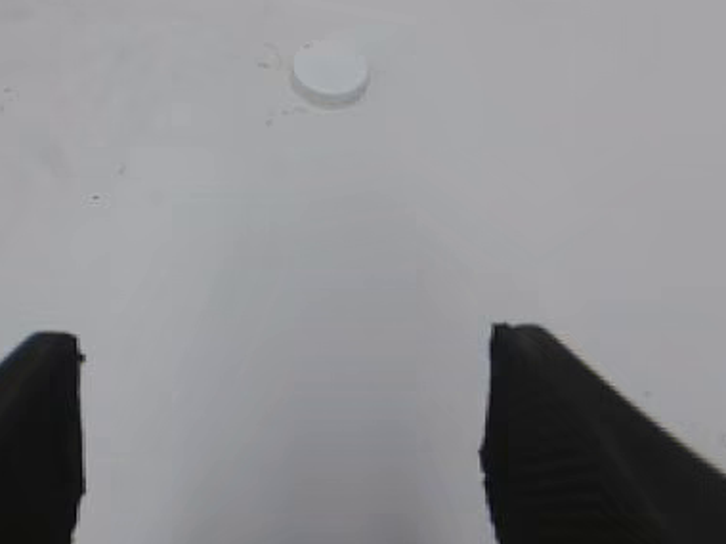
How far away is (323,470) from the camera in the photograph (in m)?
0.358

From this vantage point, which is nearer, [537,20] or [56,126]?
[56,126]

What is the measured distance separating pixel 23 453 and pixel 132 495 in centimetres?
26.0

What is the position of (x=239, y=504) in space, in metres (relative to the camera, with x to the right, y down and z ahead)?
(-0.045, 0.084, 0.347)

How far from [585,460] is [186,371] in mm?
295

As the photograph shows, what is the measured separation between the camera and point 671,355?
0.408 m

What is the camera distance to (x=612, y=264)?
43.0 cm

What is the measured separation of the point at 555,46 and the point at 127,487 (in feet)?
1.041

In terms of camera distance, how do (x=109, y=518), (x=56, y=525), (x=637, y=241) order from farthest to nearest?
(x=637, y=241) > (x=109, y=518) > (x=56, y=525)

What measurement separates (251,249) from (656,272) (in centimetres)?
18.1

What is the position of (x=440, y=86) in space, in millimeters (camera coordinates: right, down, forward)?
(39, -94, 475)

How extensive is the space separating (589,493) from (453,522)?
27.4cm

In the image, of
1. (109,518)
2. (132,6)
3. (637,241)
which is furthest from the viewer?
(132,6)

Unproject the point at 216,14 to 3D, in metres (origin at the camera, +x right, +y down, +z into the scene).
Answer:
(-0.077, -0.136, 0.483)

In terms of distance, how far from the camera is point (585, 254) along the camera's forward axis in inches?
16.94

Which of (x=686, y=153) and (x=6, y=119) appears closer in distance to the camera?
(x=6, y=119)

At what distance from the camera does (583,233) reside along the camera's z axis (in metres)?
0.437

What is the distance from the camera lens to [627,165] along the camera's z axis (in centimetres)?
46.3

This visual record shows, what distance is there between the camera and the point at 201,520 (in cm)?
34.2

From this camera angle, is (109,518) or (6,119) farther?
(6,119)

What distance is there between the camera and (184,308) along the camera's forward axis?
38.6 centimetres

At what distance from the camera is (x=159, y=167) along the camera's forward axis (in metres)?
0.424

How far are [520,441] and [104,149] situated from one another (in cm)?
35.1
